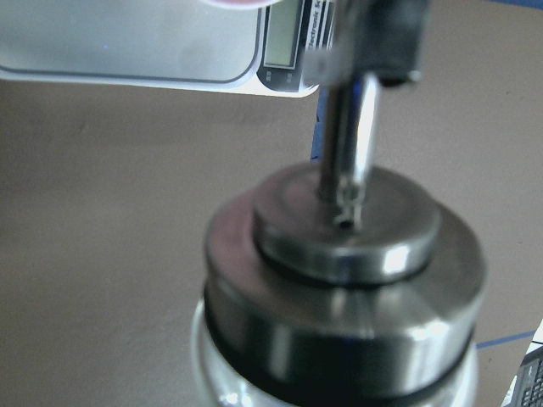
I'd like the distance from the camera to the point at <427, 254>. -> About 16.4 cm.
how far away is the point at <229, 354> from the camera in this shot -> Somewhere near 13.7 cm.
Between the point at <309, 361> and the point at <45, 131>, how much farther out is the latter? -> About 11.7 cm.
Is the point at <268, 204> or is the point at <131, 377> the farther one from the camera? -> The point at <131, 377> is more distant.
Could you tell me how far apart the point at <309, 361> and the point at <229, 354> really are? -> Best guess: 3.3 cm.
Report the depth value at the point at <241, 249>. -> It's 15.0 cm away.
